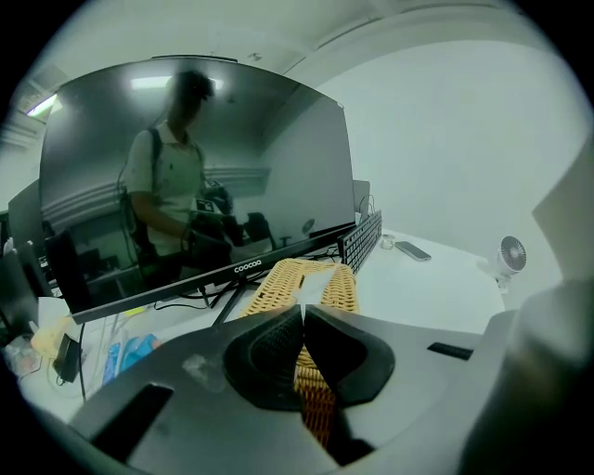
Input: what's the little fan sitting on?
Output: the white desk
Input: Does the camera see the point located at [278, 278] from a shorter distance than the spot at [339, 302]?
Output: Nope.
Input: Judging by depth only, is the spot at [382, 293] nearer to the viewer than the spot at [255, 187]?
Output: Nope.
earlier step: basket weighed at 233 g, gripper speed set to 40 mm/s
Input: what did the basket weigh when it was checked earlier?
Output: the basket weighed 233 g.
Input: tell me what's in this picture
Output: a gripper reaches toward a woven basket on a white desk, with a big dark monitor reflecting a person, a phone and a small fan nearby.
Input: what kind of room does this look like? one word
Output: office
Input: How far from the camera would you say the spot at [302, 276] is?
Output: 21 centimeters.
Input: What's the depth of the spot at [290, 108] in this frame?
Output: 21 centimeters.
